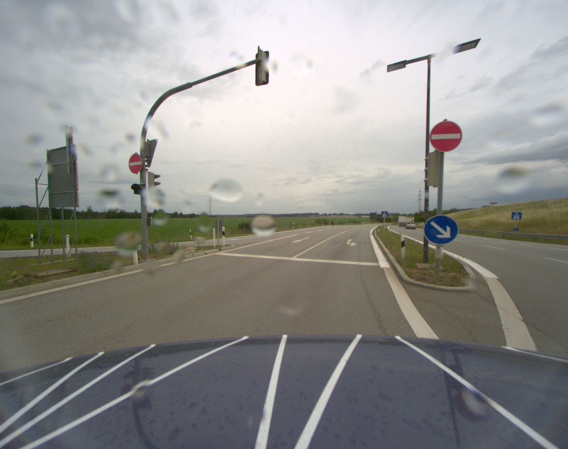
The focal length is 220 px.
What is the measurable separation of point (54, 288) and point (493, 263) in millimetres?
14181

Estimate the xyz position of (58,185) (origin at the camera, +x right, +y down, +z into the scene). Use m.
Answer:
(-8.81, -1.52, 8.68)

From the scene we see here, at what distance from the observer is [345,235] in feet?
77.8

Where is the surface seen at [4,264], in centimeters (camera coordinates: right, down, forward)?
(-1143, 163, 907)

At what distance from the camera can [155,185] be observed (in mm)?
8684

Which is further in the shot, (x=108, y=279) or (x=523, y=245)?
(x=523, y=245)

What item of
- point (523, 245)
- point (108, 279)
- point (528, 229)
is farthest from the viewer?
point (528, 229)

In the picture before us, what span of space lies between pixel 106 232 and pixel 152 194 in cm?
4081

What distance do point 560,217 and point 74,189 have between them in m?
47.1

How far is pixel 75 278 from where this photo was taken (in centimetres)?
619

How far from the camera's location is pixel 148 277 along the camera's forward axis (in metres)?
6.72

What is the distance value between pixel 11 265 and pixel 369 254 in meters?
15.5

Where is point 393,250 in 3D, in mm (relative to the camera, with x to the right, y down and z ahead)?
(5930, 1406, 11850)

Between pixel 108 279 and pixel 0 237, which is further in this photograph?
pixel 0 237

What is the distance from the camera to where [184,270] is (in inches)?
294

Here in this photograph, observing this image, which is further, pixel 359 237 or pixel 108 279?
pixel 359 237

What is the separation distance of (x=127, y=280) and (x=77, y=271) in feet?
6.73

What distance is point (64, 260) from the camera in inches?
380

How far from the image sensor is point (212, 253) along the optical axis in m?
10.6

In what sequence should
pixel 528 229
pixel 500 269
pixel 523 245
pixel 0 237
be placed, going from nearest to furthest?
pixel 500 269
pixel 523 245
pixel 0 237
pixel 528 229

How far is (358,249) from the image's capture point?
12.8 metres

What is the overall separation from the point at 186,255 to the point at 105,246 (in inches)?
436

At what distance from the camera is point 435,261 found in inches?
335
